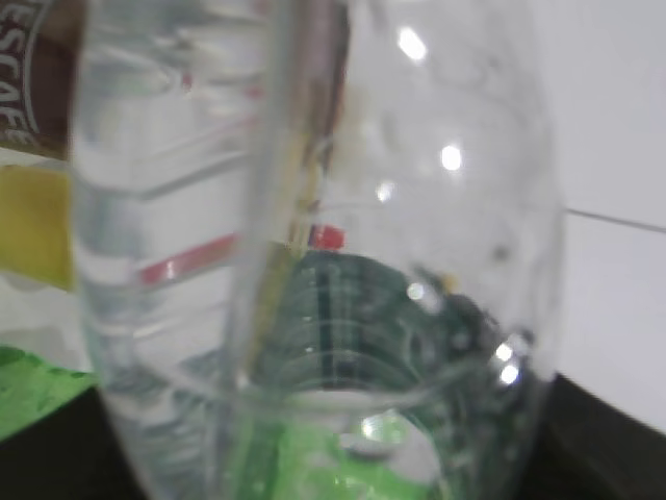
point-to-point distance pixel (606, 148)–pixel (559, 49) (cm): 7
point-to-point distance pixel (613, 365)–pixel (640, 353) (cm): 2
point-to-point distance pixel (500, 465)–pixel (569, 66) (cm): 31
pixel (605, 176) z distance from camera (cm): 33
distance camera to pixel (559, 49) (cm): 33
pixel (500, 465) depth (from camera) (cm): 9
